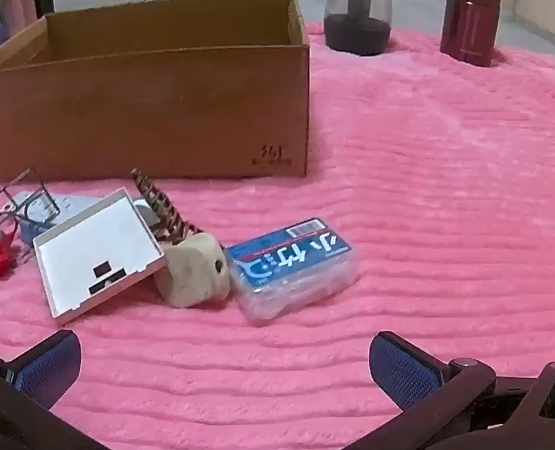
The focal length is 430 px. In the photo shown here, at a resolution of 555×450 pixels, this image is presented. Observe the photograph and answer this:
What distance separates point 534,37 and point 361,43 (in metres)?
0.76

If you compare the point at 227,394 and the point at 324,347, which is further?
the point at 324,347

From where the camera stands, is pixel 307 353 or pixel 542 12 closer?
pixel 307 353

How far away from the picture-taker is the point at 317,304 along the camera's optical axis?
29.6 cm

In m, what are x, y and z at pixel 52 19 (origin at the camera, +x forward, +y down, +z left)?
(0.481, -0.274, 0.288)

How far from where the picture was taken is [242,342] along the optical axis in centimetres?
27.0

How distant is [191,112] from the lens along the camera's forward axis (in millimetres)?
362

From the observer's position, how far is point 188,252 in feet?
0.93

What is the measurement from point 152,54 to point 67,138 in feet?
0.40

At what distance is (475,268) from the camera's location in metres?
0.33

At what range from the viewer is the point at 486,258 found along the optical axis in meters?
0.34

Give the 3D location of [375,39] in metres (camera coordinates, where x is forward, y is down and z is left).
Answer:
(0.726, -0.328, -0.181)

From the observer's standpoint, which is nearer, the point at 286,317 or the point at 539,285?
the point at 286,317

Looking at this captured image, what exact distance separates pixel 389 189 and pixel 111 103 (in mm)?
260

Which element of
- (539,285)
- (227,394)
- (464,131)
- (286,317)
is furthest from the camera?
(464,131)

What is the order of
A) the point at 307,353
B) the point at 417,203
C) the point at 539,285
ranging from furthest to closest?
the point at 417,203
the point at 539,285
the point at 307,353

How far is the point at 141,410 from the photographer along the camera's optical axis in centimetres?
22.5

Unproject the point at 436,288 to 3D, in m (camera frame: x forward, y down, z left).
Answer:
(0.309, 0.046, -0.118)

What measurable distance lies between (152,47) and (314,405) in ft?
1.55

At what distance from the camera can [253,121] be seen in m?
0.37

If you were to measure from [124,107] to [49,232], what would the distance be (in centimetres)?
12.6

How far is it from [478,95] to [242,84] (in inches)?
17.71

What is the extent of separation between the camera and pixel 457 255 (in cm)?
34.0
